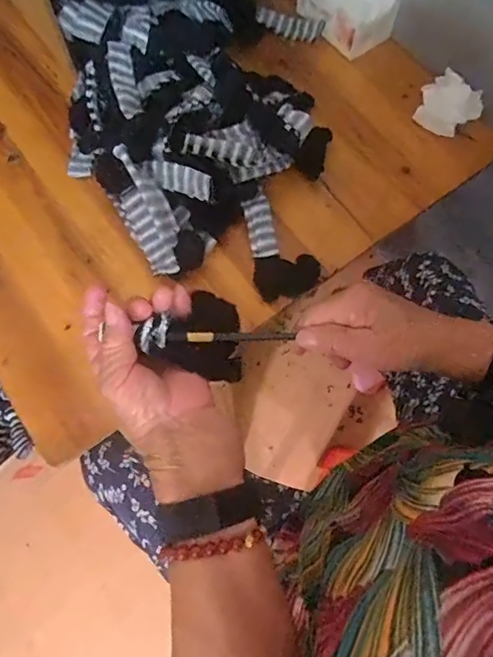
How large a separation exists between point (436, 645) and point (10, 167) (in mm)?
704

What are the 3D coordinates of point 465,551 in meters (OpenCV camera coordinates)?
(0.109, 0.111, 0.237)

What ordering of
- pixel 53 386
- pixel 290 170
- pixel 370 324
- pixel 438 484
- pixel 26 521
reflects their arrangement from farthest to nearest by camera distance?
pixel 26 521, pixel 290 170, pixel 53 386, pixel 370 324, pixel 438 484

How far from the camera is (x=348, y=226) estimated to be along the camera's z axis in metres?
0.639

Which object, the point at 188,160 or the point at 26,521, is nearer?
the point at 188,160

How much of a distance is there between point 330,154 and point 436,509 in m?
0.515

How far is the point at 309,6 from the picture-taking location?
2.373ft

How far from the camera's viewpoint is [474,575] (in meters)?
0.221

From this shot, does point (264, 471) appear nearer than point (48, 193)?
No

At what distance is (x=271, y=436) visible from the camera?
40.08 inches

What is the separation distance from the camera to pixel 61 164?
0.658 meters

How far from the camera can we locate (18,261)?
0.610 metres

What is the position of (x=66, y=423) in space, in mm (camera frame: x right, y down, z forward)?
(-207, 109, 549)

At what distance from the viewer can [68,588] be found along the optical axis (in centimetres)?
92.4

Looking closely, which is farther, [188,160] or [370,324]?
[188,160]

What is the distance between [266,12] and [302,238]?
1.274 ft

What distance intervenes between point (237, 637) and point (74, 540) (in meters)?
0.789

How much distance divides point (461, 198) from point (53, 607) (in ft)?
3.417

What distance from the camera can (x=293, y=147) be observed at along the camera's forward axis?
638 mm

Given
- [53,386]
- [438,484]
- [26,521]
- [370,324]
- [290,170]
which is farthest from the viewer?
[26,521]

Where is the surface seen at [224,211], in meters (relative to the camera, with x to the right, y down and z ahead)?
(-0.028, -0.151, 0.618)

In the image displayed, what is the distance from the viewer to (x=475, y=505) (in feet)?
0.856

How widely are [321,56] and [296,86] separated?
0.077 m
